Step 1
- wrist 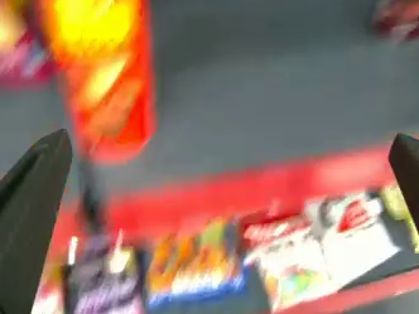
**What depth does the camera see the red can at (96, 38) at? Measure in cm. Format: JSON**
{"estimate_cm": 26.7}

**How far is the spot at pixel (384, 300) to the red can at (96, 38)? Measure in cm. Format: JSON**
{"estimate_cm": 71.7}

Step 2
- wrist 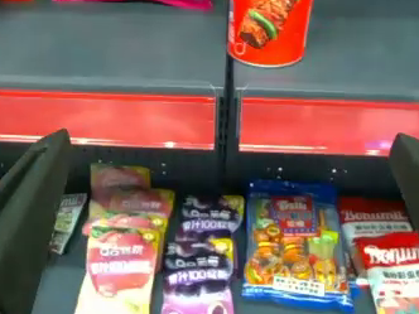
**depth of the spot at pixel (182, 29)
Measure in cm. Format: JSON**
{"estimate_cm": 39.5}

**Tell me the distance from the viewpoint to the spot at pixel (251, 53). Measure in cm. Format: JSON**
{"estimate_cm": 33.5}

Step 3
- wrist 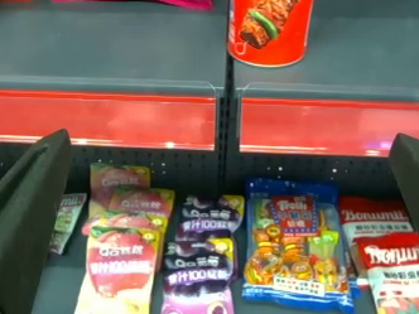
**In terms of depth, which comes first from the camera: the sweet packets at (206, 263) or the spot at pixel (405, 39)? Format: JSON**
{"estimate": "spot at pixel (405, 39)"}

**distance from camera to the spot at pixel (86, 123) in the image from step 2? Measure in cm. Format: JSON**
{"estimate_cm": 31.2}

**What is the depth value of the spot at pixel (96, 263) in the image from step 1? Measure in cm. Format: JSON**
{"estimate_cm": 68.7}

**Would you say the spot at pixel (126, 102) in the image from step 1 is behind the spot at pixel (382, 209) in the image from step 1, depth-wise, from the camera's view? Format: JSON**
{"estimate": false}

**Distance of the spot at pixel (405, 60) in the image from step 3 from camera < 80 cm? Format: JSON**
{"estimate": true}

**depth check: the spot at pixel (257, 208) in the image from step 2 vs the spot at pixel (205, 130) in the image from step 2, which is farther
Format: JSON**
{"estimate": "spot at pixel (257, 208) in the image from step 2"}

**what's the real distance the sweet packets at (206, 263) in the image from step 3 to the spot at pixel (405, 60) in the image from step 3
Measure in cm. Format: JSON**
{"estimate_cm": 41.9}

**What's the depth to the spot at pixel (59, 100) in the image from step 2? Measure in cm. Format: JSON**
{"estimate_cm": 31.1}

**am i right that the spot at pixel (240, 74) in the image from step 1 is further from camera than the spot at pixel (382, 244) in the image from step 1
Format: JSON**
{"estimate": false}

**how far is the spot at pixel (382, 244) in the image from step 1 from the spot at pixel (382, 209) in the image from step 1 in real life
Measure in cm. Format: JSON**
{"estimate_cm": 7.5}

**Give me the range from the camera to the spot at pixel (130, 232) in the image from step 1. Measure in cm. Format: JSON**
{"estimate_cm": 32.8}

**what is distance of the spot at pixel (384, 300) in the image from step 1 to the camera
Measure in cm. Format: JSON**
{"estimate_cm": 76.2}

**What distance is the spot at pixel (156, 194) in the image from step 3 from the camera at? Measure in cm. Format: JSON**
{"estimate_cm": 73.6}

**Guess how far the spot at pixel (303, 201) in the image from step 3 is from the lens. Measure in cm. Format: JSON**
{"estimate_cm": 71.4}

